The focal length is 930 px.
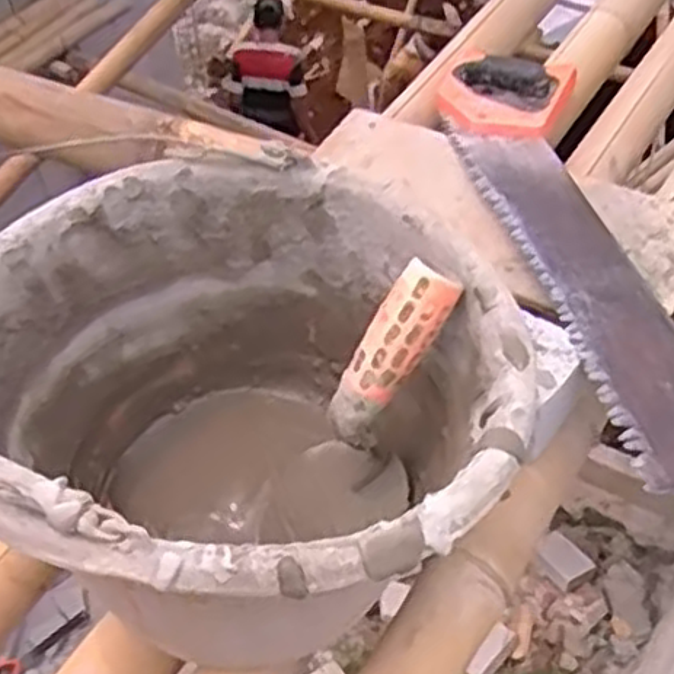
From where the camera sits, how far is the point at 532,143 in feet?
2.571

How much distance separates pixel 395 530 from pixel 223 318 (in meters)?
0.249

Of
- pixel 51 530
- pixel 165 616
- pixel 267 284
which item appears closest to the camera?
pixel 51 530

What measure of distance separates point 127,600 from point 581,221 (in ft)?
1.396

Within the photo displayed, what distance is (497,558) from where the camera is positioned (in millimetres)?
564

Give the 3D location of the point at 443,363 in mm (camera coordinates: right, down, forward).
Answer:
(57, 15, 503)

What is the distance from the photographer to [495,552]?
565mm

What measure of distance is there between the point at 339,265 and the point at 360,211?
1.52 inches

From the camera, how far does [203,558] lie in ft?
1.169

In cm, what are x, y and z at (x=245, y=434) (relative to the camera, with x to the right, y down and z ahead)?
(-5.8, 6.1, 57.9)

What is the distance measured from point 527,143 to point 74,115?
0.624m

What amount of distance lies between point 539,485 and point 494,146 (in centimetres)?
31.5

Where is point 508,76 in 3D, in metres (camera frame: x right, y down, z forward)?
(0.154, -0.233, 0.872)

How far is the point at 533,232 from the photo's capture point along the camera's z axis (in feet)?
2.279

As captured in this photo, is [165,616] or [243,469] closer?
[165,616]

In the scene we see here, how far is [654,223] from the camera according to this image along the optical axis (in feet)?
2.394

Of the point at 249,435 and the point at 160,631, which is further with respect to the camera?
the point at 249,435

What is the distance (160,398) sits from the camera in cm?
59.9

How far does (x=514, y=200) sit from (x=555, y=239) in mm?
67

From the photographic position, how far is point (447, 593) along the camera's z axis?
541mm

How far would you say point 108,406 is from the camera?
1.890 feet

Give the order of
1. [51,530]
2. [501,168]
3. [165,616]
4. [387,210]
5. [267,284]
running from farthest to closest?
[501,168], [267,284], [387,210], [165,616], [51,530]

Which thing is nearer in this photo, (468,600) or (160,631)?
(160,631)
